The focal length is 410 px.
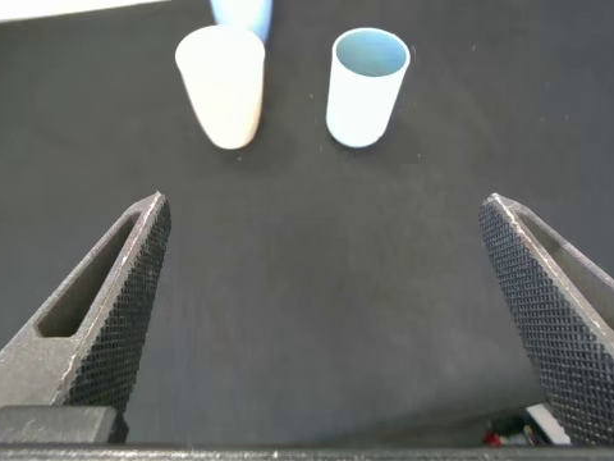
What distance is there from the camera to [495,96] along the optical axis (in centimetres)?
49.4

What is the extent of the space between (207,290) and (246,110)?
17.3 centimetres

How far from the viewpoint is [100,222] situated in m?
0.391

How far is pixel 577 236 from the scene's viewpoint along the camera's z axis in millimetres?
401

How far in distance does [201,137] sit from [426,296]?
28.4 centimetres

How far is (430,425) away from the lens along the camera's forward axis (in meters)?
0.319

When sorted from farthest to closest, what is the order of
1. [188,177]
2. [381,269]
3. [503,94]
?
1. [503,94]
2. [188,177]
3. [381,269]

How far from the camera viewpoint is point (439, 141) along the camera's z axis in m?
0.455

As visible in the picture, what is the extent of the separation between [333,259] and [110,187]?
237 mm

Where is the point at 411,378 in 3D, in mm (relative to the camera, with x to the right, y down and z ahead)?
(83, 118, 335)

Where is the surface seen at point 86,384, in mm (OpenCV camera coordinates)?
(-41, 29, 75)

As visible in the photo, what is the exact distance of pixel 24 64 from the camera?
498 millimetres

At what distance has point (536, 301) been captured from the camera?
0.328 feet

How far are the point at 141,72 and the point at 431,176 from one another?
366mm

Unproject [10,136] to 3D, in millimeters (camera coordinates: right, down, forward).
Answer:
(-330, -105, 440)

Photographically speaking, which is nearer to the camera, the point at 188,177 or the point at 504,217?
the point at 504,217

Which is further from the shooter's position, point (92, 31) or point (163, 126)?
point (92, 31)

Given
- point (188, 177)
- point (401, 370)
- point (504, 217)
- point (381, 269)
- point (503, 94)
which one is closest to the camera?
point (504, 217)

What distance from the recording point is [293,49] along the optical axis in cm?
51.6

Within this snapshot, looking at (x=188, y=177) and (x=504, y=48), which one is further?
(x=504, y=48)

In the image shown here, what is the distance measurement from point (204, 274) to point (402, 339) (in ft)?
0.593

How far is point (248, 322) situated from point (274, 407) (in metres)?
0.071

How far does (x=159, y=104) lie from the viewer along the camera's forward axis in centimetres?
47.2
